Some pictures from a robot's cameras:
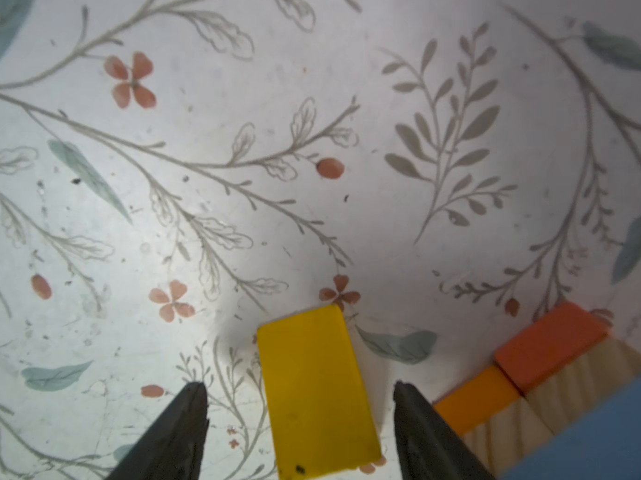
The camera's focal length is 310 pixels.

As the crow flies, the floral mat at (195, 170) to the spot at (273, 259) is 3.4 centimeters.
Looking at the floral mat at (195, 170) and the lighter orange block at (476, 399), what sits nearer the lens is the floral mat.
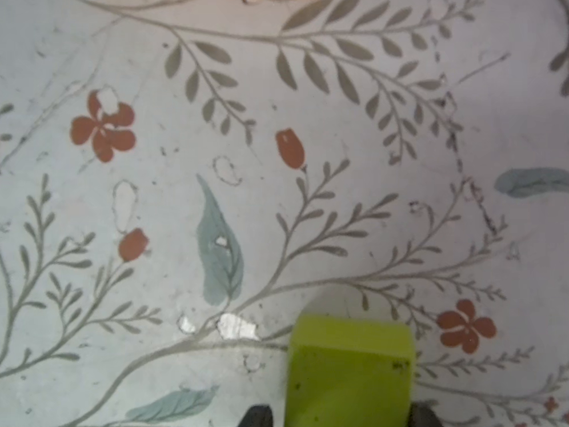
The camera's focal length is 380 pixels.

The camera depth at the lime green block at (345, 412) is 8.8 centimeters.
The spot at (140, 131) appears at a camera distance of 10.4 centimeters.
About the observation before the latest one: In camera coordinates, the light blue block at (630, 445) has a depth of 7.7 centimeters.
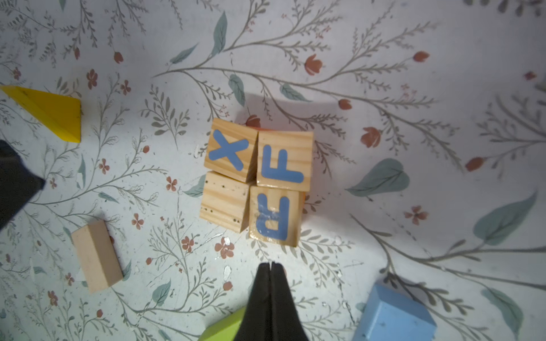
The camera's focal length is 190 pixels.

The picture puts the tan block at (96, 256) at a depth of 17.8 centimeters.
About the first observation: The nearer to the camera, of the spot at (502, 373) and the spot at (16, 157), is the spot at (16, 157).
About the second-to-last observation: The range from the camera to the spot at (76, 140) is 10.8 centimeters.
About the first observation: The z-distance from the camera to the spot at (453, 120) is 8.8 centimeters.
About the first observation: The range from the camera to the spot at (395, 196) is 9.4 centimeters.
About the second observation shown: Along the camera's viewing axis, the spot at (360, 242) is 9.7 centimeters out.
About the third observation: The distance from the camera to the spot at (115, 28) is 17.1 centimeters.
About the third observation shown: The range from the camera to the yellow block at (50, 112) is 17.2 centimeters.
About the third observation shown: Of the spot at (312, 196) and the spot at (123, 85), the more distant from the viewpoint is the spot at (123, 85).
